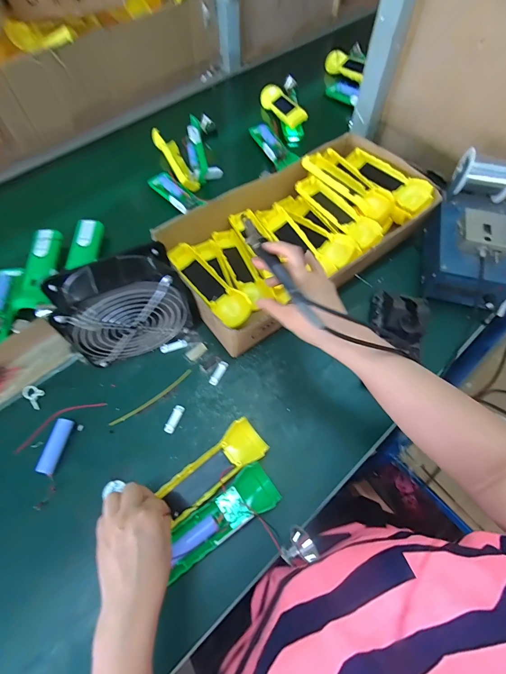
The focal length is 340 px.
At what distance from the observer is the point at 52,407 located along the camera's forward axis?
462 millimetres

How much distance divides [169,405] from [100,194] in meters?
0.90

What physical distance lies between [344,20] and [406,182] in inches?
35.07

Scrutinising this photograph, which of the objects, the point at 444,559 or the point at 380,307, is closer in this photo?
the point at 444,559

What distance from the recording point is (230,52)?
0.87 meters

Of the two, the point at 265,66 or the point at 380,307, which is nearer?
the point at 380,307

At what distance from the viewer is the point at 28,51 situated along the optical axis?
64.6cm

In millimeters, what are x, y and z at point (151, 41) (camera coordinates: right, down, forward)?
(-231, -673, 763)

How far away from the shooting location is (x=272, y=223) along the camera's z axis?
1.889 feet

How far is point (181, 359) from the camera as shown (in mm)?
492

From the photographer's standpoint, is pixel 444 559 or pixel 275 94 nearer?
pixel 444 559

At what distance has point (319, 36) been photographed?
1067mm

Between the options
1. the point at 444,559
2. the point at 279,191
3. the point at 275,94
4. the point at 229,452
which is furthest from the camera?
the point at 275,94

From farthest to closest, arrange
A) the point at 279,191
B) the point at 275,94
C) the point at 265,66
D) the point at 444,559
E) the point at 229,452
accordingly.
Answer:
the point at 265,66 > the point at 275,94 > the point at 279,191 > the point at 229,452 > the point at 444,559

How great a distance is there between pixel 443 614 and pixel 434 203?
525mm

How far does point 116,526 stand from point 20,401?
0.842ft

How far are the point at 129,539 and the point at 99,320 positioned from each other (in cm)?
23.7

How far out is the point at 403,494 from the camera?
83.5 centimetres

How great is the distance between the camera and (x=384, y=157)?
0.59 metres

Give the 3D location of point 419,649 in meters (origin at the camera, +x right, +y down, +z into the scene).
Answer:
(0.097, 0.183, 0.196)

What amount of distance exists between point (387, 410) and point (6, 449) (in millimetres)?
477

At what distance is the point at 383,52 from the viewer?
58.4 centimetres

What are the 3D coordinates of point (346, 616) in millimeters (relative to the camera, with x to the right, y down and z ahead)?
(63, 190, 228)
